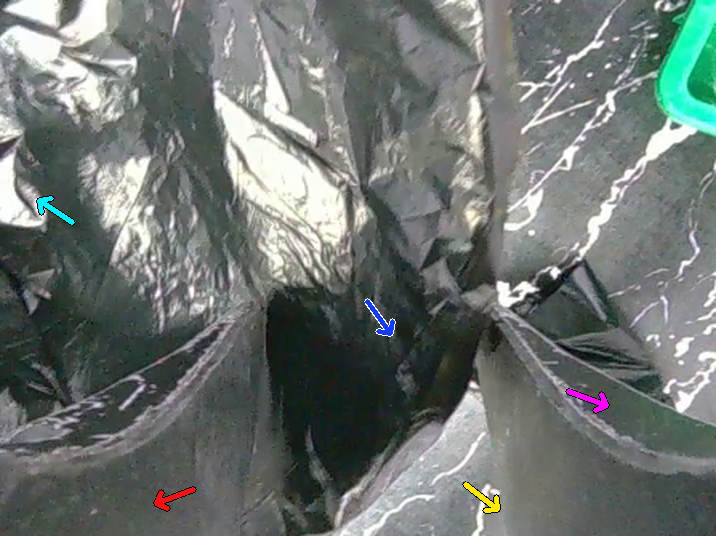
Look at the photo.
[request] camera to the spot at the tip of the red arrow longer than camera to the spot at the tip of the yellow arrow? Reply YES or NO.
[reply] NO
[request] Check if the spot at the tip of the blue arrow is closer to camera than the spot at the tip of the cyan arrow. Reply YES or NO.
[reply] YES
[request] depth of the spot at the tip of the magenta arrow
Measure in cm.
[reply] ~8.5 centimeters
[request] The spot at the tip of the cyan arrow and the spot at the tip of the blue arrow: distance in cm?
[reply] ~10.4 centimeters
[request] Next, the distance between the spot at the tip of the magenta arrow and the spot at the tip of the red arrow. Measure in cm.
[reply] ~5.9 centimeters
